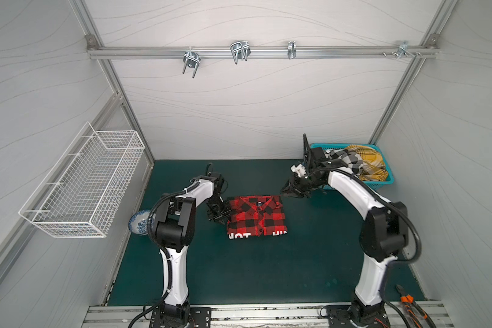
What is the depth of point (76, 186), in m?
0.69
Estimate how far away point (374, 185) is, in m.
1.05
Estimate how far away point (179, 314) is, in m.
0.64
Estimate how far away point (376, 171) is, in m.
1.05
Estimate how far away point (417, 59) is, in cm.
85.9
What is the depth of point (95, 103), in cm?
82.8
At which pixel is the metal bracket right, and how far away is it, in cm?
(403, 50), 79.0 cm
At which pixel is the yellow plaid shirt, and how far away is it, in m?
(374, 168), 1.070 m
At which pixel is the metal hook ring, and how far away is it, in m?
(292, 54), 0.805 m
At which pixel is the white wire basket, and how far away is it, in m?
(85, 193), 0.702 m
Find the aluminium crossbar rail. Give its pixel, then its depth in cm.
(272, 51), 81.1 cm
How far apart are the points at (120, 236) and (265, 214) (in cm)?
62.9
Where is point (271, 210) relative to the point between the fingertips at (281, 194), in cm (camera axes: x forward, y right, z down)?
8.6, -3.3, 7.9
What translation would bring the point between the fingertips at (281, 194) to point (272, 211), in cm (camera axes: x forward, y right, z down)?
8.9, -2.7, 8.3
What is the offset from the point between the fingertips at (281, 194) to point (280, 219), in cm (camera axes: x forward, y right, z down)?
5.7, 0.4, 11.3
